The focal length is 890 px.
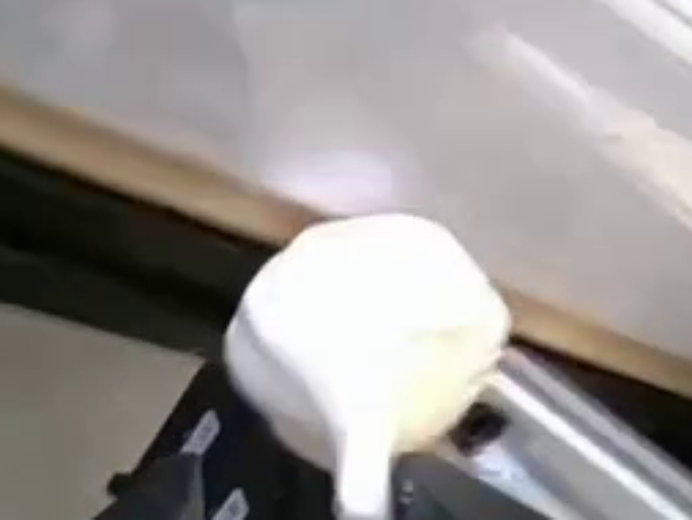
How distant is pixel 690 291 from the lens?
0.173 m

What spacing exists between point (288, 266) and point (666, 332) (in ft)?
0.300

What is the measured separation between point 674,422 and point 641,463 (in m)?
0.047

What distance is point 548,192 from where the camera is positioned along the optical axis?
14.4 centimetres

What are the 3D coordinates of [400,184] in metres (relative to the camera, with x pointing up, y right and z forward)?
(0.011, 0.007, 0.132)

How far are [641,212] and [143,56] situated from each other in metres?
0.088

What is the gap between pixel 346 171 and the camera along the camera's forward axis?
0.417 feet

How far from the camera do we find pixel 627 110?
0.459 feet

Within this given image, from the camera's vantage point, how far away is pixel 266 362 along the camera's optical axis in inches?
4.57

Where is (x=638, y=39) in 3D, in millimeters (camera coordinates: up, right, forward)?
(30, 40, 133)

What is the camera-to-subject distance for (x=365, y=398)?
10.9 cm

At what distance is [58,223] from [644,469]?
99 mm

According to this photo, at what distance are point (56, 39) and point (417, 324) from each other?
0.056m

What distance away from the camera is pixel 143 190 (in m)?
0.117

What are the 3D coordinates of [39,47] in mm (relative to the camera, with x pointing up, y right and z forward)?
(24, -35, 100)

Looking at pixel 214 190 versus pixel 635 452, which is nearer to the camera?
pixel 214 190

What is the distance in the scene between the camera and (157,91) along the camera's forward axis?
0.358ft

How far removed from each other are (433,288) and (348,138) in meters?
0.023

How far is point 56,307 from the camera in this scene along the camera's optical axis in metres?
0.123

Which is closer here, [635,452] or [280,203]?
[280,203]
